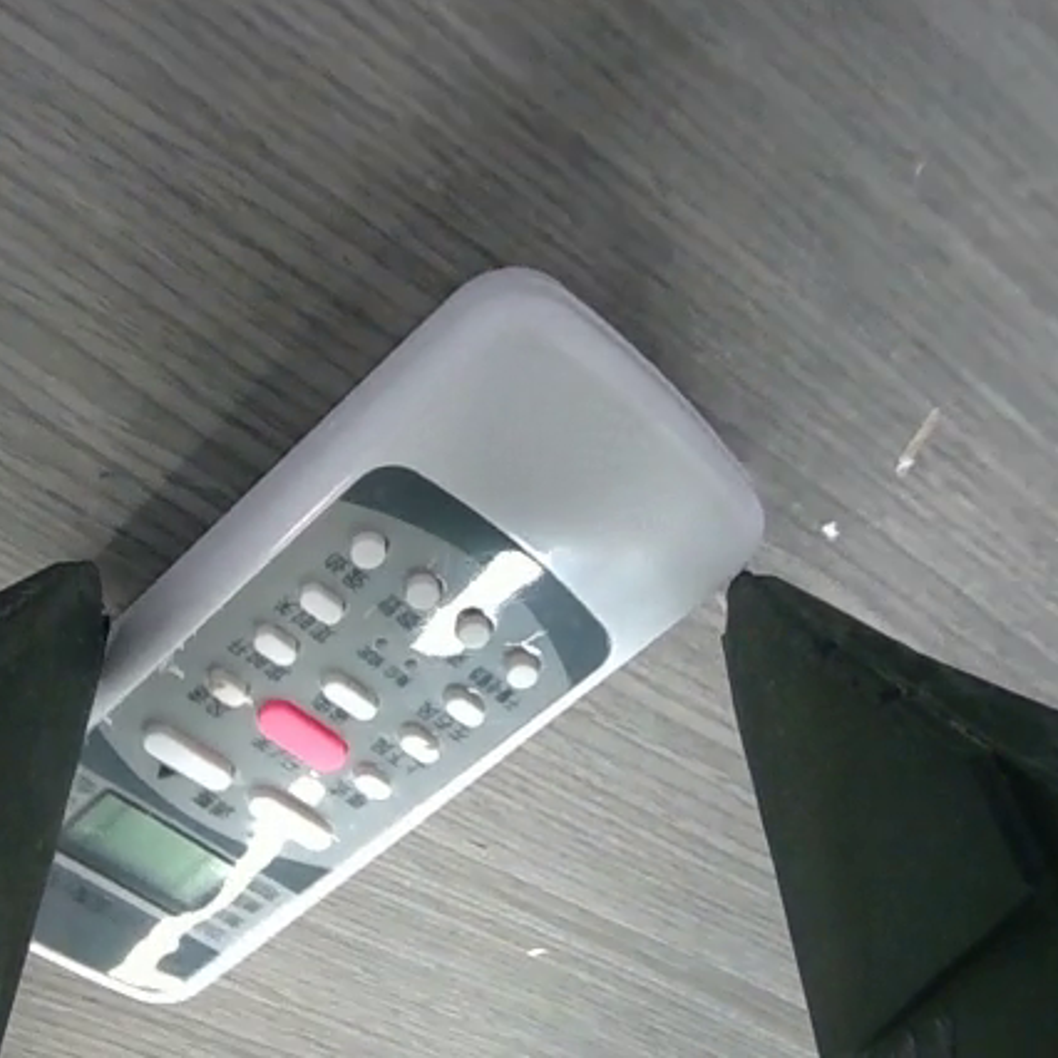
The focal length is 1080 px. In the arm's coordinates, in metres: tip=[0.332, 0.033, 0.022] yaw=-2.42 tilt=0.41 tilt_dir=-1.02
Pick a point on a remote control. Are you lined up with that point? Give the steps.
Remote control: at (411, 639)
Spot straight below the gripper: (407, 597)
Error right in the picture ≈ 0.000 m
Error up in the picture ≈ -0.001 m
Picture right, in the arm's axes = (cos(yaw), sin(yaw)) = (cos(-2.42), sin(-2.42)) = (-0.751, -0.661)
Picture up, in the arm's axes = (-sin(yaw), cos(yaw)) = (0.661, -0.751)
Move = error right × picture right + error up × picture up = 0.000 × (-0.751, -0.661) + (-0.001) × (0.661, -0.751) = (-0.001, 0.001) m
Target = tip + move = (0.332, 0.033) + (-0.001, 0.001) = (0.331, 0.034) m
Length of the move = √((-0.001)² + 0.001²) = 0.001 m
Lined up (within 0.02 m)? 0.001 < 0.02, so yes
